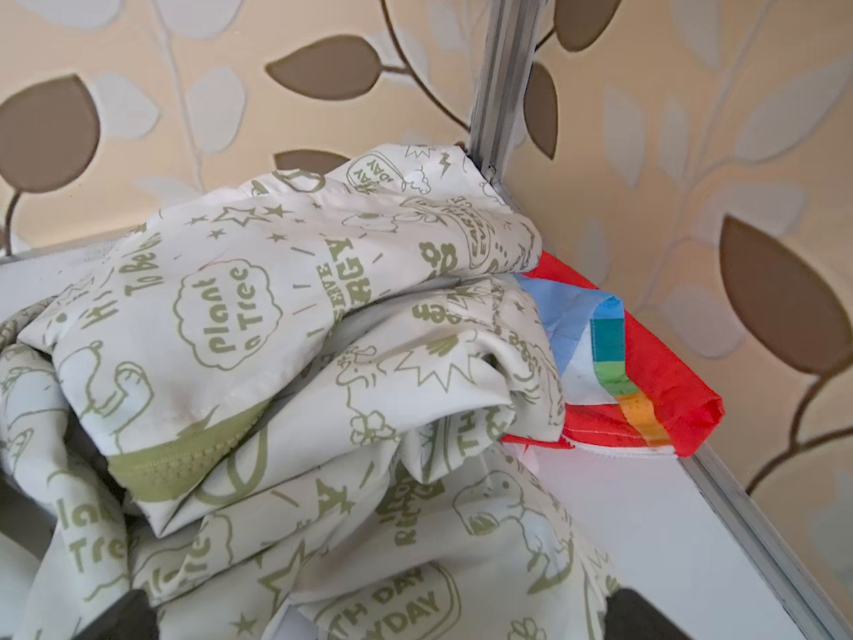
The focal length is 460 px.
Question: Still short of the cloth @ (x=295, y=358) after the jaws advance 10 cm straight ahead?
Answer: no

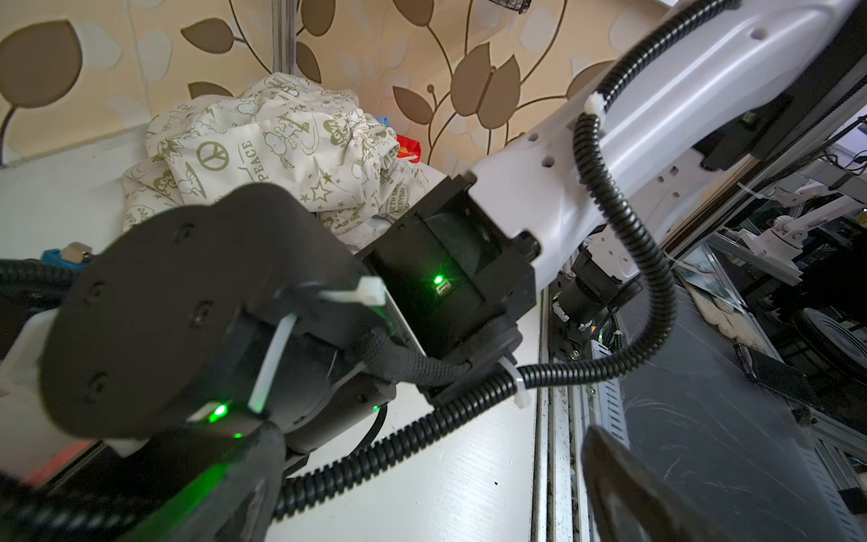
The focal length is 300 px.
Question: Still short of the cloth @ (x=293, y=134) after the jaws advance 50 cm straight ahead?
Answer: no

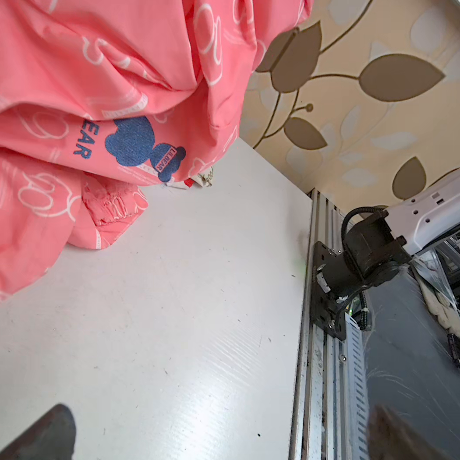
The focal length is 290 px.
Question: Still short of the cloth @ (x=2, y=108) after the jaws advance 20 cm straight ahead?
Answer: no

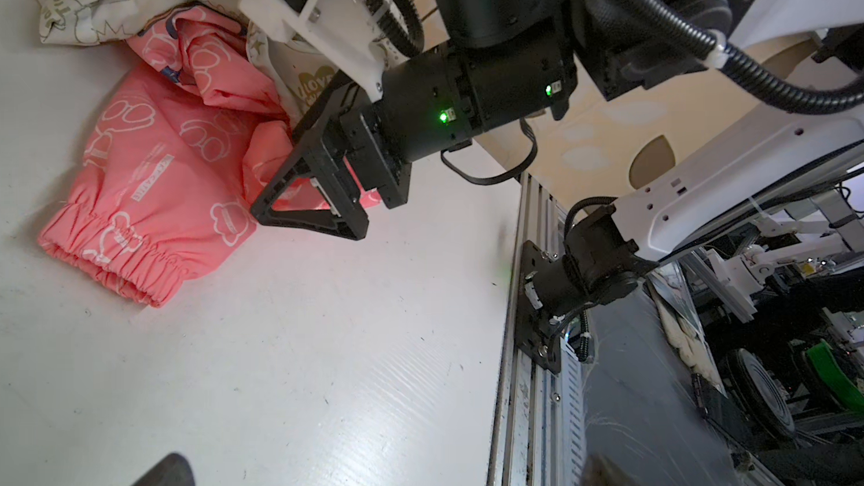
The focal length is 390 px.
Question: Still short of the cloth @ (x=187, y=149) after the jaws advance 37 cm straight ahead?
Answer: no

